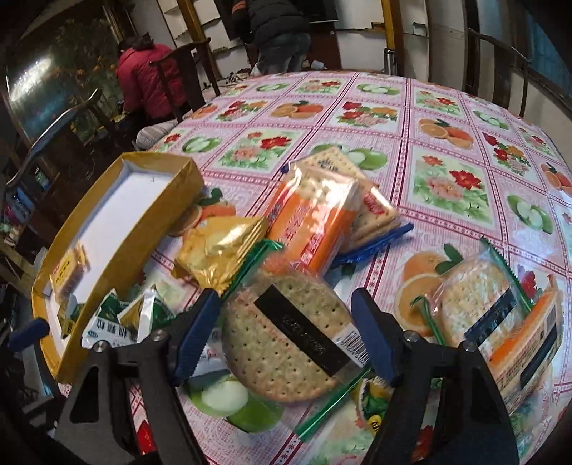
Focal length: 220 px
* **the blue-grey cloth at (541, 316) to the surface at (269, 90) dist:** not in view
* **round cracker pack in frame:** yes
